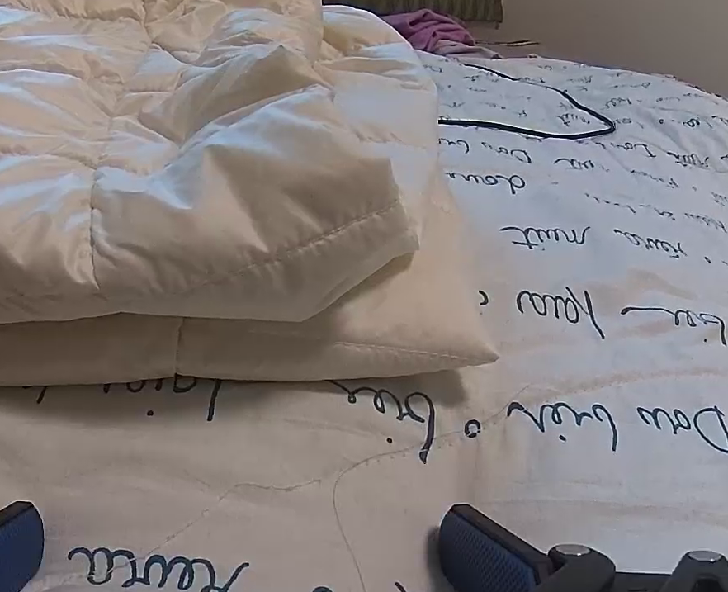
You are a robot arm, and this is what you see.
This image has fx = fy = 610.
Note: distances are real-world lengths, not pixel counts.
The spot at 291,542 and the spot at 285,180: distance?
7.6 cm.
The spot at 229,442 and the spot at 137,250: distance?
5.1 cm.
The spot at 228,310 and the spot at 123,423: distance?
4.3 cm.
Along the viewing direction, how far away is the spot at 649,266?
25.8 cm.
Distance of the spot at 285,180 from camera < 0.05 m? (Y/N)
N.
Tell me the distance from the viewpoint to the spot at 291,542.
12.2 cm.
